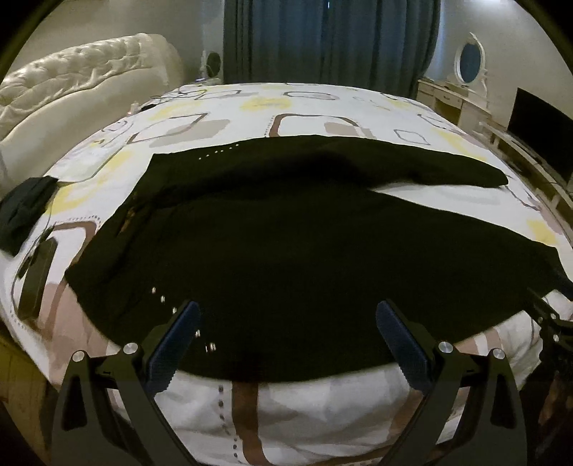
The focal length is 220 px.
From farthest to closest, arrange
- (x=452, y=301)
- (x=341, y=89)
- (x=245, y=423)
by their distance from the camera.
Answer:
(x=341, y=89) → (x=452, y=301) → (x=245, y=423)

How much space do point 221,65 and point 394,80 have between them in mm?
2324

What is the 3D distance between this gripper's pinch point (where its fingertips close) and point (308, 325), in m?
0.037

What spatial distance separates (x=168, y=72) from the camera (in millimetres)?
1032

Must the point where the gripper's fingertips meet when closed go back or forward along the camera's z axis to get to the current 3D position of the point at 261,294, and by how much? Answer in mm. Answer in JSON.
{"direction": "forward", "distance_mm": 35}

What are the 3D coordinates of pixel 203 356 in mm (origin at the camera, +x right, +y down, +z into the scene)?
(-59, 82, 130)

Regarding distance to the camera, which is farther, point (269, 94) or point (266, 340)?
point (269, 94)

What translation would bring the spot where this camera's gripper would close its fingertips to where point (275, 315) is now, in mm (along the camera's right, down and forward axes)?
(-9, 21, 24)

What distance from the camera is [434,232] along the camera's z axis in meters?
0.227

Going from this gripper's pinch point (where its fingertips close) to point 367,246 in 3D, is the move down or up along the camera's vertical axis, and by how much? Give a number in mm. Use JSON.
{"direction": "up", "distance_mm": 28}

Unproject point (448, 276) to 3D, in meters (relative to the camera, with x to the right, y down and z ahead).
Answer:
(0.167, 0.039, 0.183)

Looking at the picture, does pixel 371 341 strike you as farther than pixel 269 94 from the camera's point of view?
No

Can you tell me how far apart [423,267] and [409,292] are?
39 mm

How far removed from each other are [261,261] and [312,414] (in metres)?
0.130

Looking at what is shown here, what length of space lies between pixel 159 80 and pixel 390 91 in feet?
9.304

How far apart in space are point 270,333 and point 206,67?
272.6cm

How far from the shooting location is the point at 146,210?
0.224 metres

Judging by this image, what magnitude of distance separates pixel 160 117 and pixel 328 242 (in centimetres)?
82.6

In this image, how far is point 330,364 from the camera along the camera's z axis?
13.2cm

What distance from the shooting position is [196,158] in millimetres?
335

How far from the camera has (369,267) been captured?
18.8 centimetres

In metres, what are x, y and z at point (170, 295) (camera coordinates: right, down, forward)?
(-0.096, 0.046, 0.157)

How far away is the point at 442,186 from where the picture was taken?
1.071ft

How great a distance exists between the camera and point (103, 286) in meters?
0.153

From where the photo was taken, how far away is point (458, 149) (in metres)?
0.526

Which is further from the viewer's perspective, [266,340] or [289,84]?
[289,84]

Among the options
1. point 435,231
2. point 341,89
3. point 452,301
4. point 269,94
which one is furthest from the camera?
point 341,89
